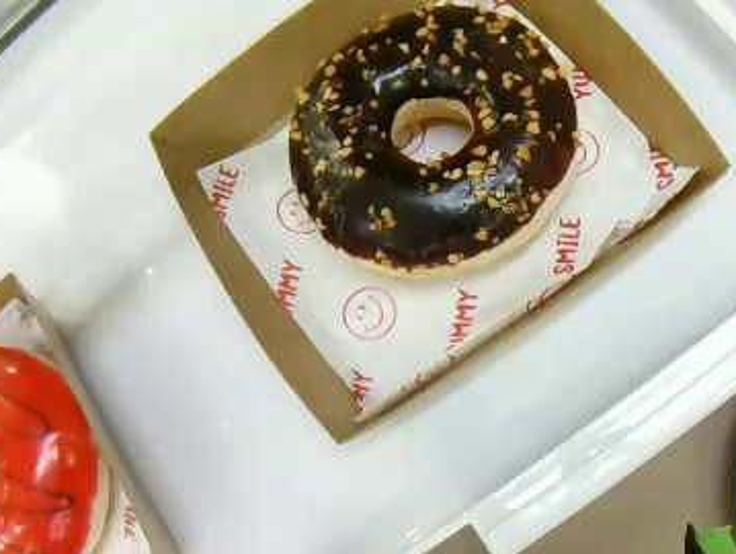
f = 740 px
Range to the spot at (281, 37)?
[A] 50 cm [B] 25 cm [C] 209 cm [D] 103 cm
B

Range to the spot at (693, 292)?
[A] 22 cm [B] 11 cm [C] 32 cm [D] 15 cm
A

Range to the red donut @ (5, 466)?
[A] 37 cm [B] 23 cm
B

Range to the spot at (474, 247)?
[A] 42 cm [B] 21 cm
B

